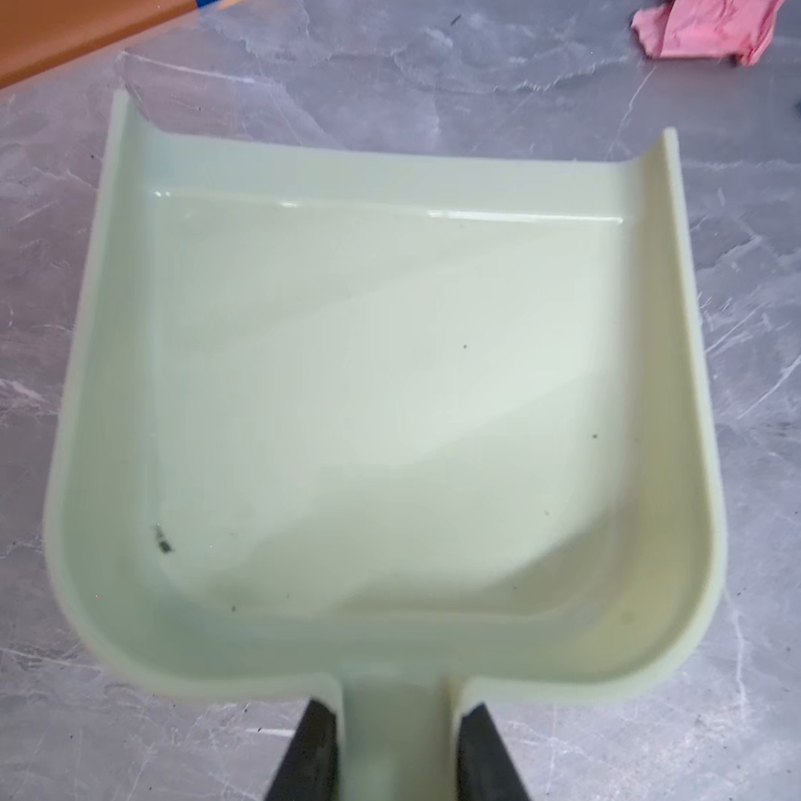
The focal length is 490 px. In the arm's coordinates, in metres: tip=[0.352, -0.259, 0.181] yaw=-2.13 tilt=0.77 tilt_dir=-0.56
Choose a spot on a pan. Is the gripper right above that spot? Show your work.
Pan: at (379, 377)
Where the gripper would land: (391, 706)
Gap right in the picture ≈ -0.003 m
Gap up in the picture ≈ 0.067 m
Picture right, in the arm's axes = (cos(yaw), sin(yaw)) = (cos(-2.13), sin(-2.13)) = (-0.531, -0.848)
Picture up, in the arm's axes = (-sin(yaw), cos(yaw)) = (0.848, -0.531)
Move = gap right * picture right + gap up * picture up = -0.003 * (-0.531, -0.848) + 0.067 * (0.848, -0.531) = (0.058, -0.033) m
Goal = tip + move = (0.352, -0.259) + (0.058, -0.033) = (0.410, -0.292) m
Distance to move = sqrt(0.058^2 + (-0.033)^2) = 0.067 m
Lined up (within 0.02 m)? 0.067 >= 0.02, so no
